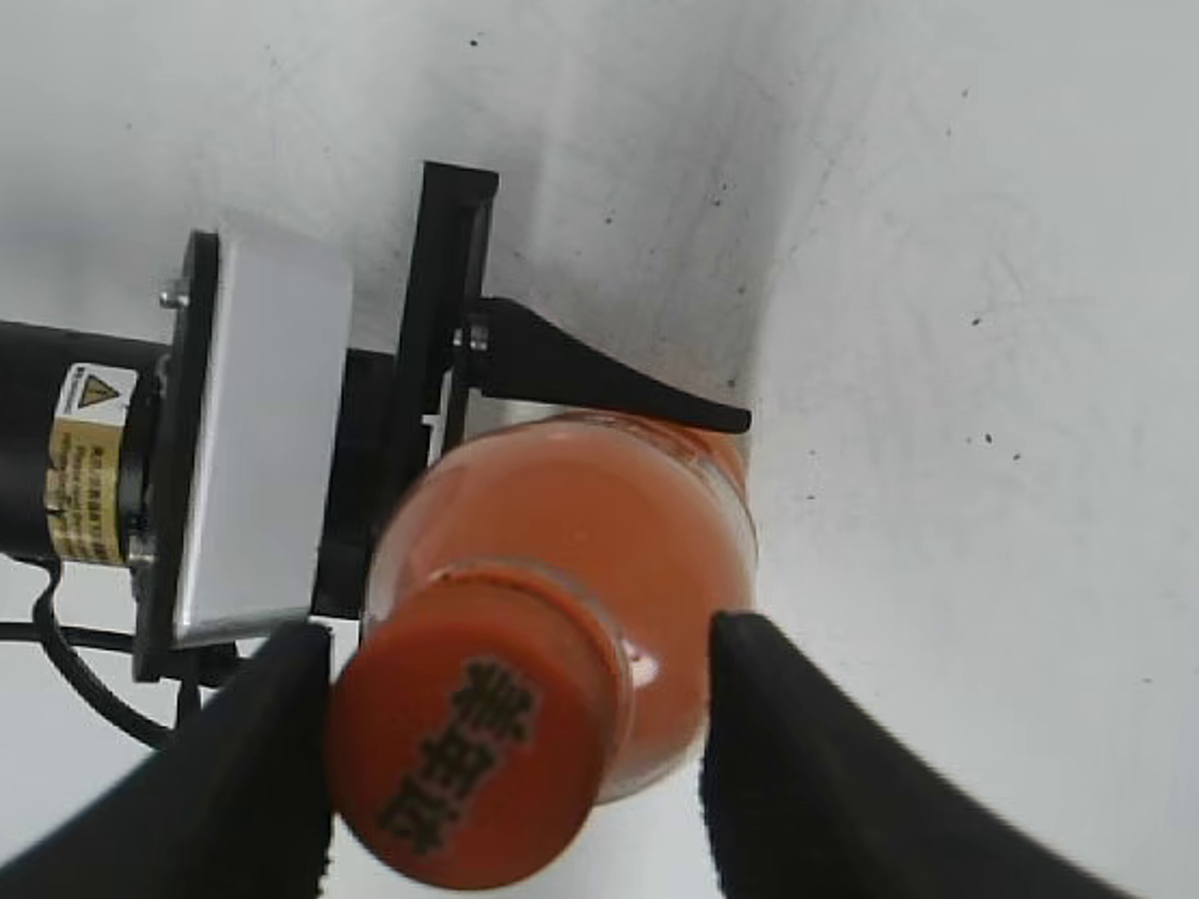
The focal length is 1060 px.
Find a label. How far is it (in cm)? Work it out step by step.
Pixel: (93, 398)
Edge pixels: (80, 560), (96, 366)
Size in pixels = √((96 − 80)² + (560 − 366)²) = 195 px
Real size ≈ 4.7 cm
Distance from the camera = focal length × real size / size in pixels = 1060 × 4.7 / 195 = 25.5 cm
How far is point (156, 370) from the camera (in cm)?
24.9
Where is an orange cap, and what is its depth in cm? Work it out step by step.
Pixel: (474, 714)
Edge pixels: (421, 878), (521, 578)
Size in pixels = √((521 − 421)² + (878 − 578)²) = 316 px
Real size ≈ 3.2 cm
Distance from the camera = focal length × real size / size in pixels = 1060 × 3.2 / 316 = 10.7 cm
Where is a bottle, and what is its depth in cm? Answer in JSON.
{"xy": [502, 668], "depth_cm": 10.8}
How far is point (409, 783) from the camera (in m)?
0.108
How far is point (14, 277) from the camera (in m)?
0.360
